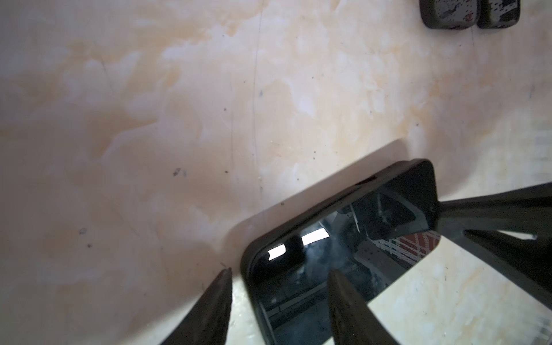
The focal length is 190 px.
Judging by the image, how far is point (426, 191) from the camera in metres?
0.145

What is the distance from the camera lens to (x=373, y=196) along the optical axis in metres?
0.126

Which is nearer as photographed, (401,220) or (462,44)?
(401,220)

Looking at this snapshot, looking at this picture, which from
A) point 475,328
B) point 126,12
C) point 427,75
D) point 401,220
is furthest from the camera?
point 475,328

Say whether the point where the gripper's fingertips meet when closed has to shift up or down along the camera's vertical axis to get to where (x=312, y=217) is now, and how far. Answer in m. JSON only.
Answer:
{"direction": "up", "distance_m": 0.025}

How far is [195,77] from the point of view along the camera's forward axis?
0.094 metres

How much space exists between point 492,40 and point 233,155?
30.3 centimetres

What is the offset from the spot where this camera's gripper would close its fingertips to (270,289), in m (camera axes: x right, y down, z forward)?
(-0.004, 0.007, 0.006)

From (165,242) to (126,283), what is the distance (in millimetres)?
21

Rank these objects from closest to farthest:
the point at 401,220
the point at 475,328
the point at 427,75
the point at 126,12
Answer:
the point at 126,12
the point at 401,220
the point at 427,75
the point at 475,328

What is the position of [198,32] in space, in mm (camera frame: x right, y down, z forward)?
(-39, -63, 94)

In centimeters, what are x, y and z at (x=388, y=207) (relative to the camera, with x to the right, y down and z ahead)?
(7.4, 2.4, 13.1)

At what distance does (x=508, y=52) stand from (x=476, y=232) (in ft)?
0.751

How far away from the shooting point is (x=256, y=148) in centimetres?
10.8

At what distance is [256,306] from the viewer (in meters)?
0.099

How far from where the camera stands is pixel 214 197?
10.0 cm

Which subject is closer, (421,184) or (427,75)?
(421,184)

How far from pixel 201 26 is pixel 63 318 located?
0.435 feet

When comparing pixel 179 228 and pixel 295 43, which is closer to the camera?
pixel 179 228

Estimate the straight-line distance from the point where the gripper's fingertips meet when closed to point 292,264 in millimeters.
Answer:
13

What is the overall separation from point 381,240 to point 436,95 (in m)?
0.135

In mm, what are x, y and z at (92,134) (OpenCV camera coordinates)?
(-77, -14, 80)

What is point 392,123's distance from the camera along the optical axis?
0.494 ft

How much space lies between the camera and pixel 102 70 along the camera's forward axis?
80 millimetres

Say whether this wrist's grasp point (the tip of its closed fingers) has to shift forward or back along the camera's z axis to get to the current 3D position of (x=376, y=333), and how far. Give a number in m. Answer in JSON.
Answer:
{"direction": "back", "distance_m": 0.036}

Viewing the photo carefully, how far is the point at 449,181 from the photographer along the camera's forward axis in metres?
0.187
